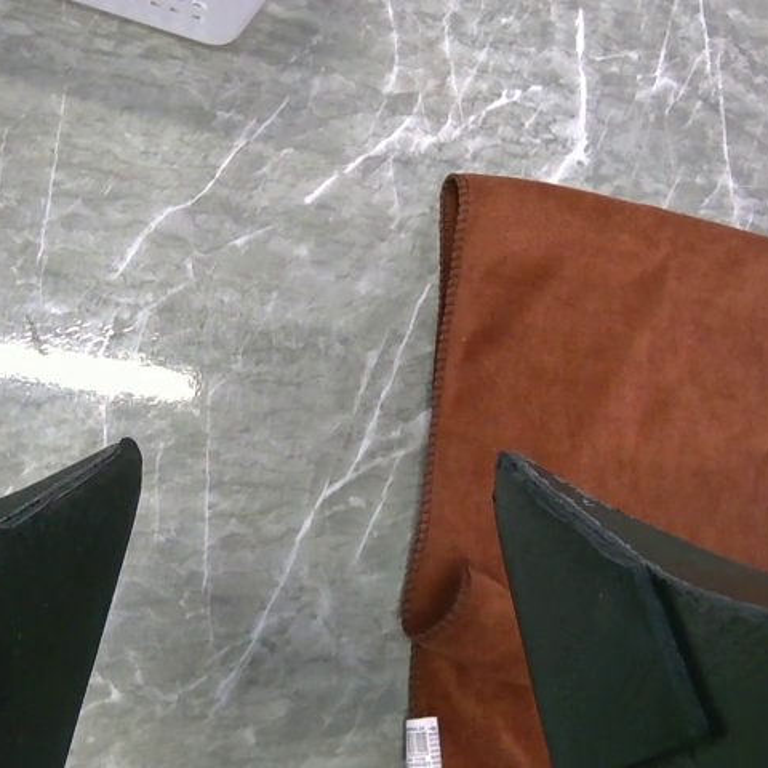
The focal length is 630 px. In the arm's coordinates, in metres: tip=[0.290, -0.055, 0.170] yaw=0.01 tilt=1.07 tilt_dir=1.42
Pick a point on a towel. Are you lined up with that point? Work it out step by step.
Towel: at (656, 352)
Spot straight below the gripper: (235, 477)
Gap right in the picture: about 0.240 m
Gap up in the picture: about 0.076 m
Picture right, in the arm's axes = (cos(yaw), sin(yaw)) = (cos(0.01), sin(0.01)) = (1.000, 0.010)
Picture up, in the arm's axes = (-sin(yaw), cos(yaw)) = (-0.010, 1.000)
Move = gap right * picture right + gap up * picture up = 0.240 * (1.000, 0.010) + 0.076 * (-0.010, 1.000) = (0.239, 0.078) m
New position = tip + move = (0.290, -0.055) + (0.239, 0.078) = (0.529, 0.023) m
Length of the move = sqrt(0.239^2 + 0.078^2) = 0.251 m
Lined up (within 0.02 m)? 0.251 >= 0.02, so no
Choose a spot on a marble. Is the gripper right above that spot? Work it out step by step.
Marble: at (112, 228)
Spot straight below the gripper: (235, 477)
Gap right in the picture: about -0.064 m
Gap up in the picture: about 0.117 m
Picture right, in the arm's axes = (cos(yaw), sin(yaw)) = (cos(0.01), sin(0.01)) = (1.000, 0.010)
Picture up, in the arm's axes = (-sin(yaw), cos(yaw)) = (-0.010, 1.000)
Move = gap right * picture right + gap up * picture up = -0.064 * (1.000, 0.010) + 0.117 * (-0.010, 1.000) = (-0.065, 0.116) m
New position = tip + move = (0.290, -0.055) + (-0.065, 0.116) = (0.225, 0.061) m
Length of the move = sqrt((-0.065)^2 + 0.116^2) = 0.133 m
Lined up (within 0.02 m)? 0.133 >= 0.02, so no
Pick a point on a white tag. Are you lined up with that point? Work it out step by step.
White tag: at (423, 732)
Spot straight below the gripper: (235, 477)
Gap right in the picture: about 0.093 m
Gap up in the picture: about -0.120 m
Picture right, in the arm's axes = (cos(yaw), sin(yaw)) = (cos(0.01), sin(0.01)) = (1.000, 0.010)
Picture up, in the arm's axes = (-sin(yaw), cos(yaw)) = (-0.010, 1.000)
Move = gap right * picture right + gap up * picture up = 0.093 * (1.000, 0.010) + (-0.120) * (-0.010, 1.000) = (0.094, -0.119) m
New position = tip + move = (0.290, -0.055) + (0.094, -0.119) = (0.384, -0.174) m
Length of the move = sqrt(0.094^2 + (-0.119)^2) = 0.152 m
Lined up (within 0.02 m)? 0.152 >= 0.02, so no
